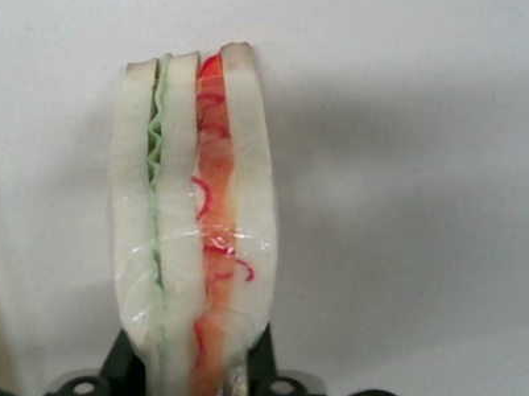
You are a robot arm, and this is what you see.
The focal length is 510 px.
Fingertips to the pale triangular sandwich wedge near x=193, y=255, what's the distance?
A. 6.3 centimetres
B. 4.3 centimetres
B

